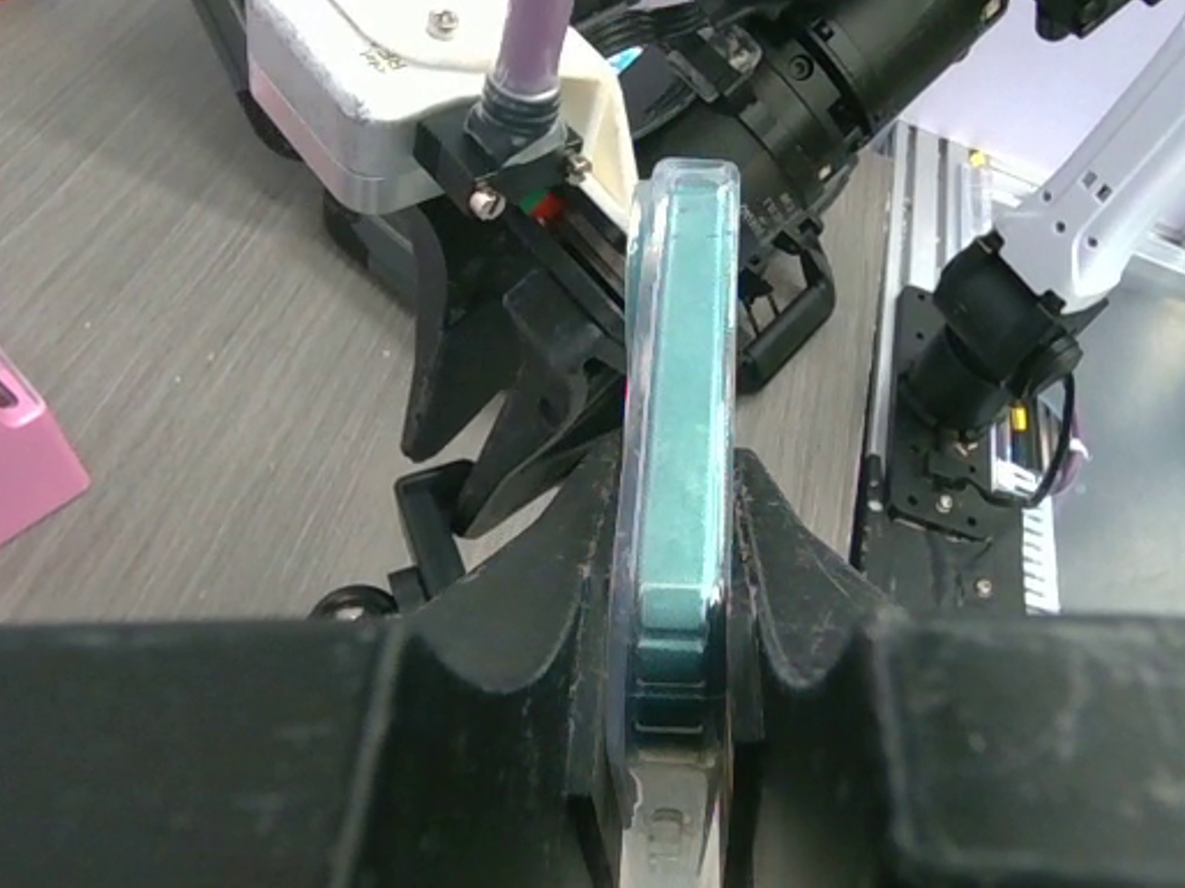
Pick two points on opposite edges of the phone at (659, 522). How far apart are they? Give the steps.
True size ≈ 1.1 cm
Opposite edges: (616, 522), (731, 524)
Size in pixels = sqrt((731 - 616)^2 + (524 - 522)^2) = 115 px
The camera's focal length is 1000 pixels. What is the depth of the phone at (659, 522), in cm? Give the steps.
Distance from the camera = focal length * true size / size in pixels = 1000 * 1.1 / 115 = 9.6 cm
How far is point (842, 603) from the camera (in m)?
0.085
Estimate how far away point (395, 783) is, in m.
0.037
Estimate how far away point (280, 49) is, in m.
0.162
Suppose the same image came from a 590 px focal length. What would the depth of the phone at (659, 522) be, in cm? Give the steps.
Distance from the camera = focal length * true size / size in pixels = 590 * 1.1 / 115 = 5.6 cm
